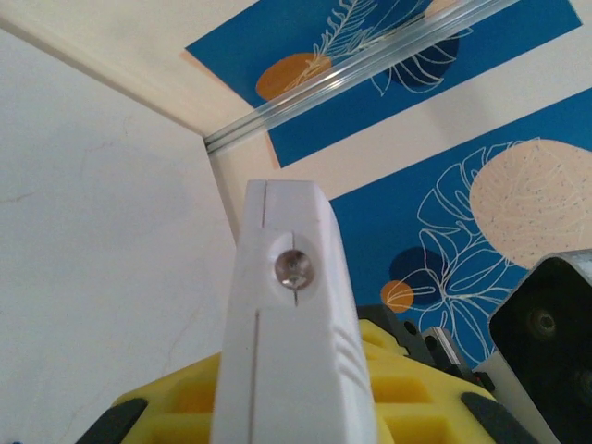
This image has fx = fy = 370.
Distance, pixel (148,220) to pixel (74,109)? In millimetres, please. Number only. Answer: 174
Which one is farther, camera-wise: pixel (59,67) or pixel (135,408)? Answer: pixel (59,67)
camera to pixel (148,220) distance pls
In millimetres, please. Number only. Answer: 526
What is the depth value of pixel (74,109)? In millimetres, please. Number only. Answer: 476
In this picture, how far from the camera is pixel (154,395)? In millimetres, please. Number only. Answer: 64
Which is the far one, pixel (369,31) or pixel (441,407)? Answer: pixel (369,31)
